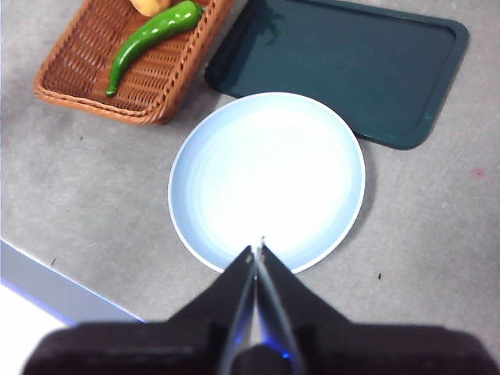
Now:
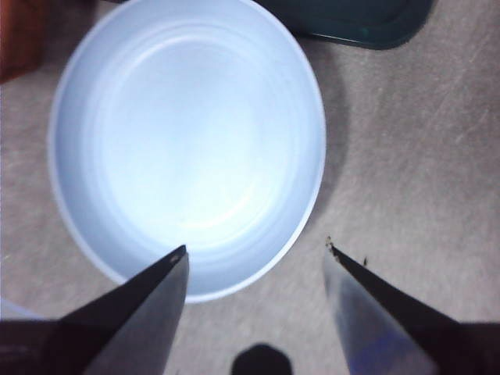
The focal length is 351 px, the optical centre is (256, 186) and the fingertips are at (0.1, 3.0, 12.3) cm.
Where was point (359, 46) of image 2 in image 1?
[386, 145]
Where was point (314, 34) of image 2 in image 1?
[360, 134]
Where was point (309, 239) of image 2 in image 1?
[342, 256]
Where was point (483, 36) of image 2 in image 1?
[458, 152]
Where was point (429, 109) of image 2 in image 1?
[426, 186]
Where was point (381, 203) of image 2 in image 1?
[393, 237]
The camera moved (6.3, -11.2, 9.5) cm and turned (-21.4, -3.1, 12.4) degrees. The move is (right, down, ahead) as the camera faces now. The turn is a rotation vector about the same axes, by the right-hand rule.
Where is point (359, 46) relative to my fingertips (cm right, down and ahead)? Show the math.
Match in image 1: (386, 145)
Lens distortion: small
Corrected for the turn = (386, 145) rotated by (21.4, 3.1, -12.4) degrees = (399, -39)
Shift in y = -39 - 46 = -85 px
Pixels from centre = -39 - 186 = -225 px
Depth = (focal length · move down - pixels from centre · move ahead) / shift = (351 · (-11.2) - (-225) · 9.5) / (-85) = (-3931.2 - (-2137.5)) / (-85) = -1793.7 / (-85) = 21.1 cm
Right of the camera = (x - centre x) · depth / focal length = (359 - 256) · 21.1 / 351 = 6.2 cm
Down from the camera = (y - centre y) · depth / focal length = (46 - 186) · 21.1 / 351 = -8.4 cm
Offset = (right, down, depth) - fingertips = (6.2, -8.4, 21.1) - (0.1, 3.0, 12.3) = (6.1, -11.4, 8.8) cm
Would the fingertips close on that exact spot? no
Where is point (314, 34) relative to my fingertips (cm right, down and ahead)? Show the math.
Match in image 1: (360, 134)
Lens distortion: small
Corrected for the turn = (360, 134) rotated by (21.4, 3.1, -12.4) degrees = (367, -46)
Shift in y = -46 - 34 = -80 px
Pixels from centre = -46 - 186 = -232 px
Depth = (focal length · move down - pixels from centre · move ahead) / shift = (351 · (-11.2) - (-232) · 9.5) / (-80) = (-3931.2 - (-2204)) / (-80) = -1727.2 / (-80) = 21.6 cm
Right of the camera = (x - centre x) · depth / focal length = (314 - 256) · 21.6 / 351 = 3.6 cm
Down from the camera = (y - centre y) · depth / focal length = (34 - 186) · 21.6 / 351 = -9.4 cm
Offset = (right, down, depth) - fingertips = (3.6, -9.4, 21.6) - (0.1, 3.0, 12.3) = (3.5, -12.4, 9.3) cm
Would the fingertips close on that exact spot? no
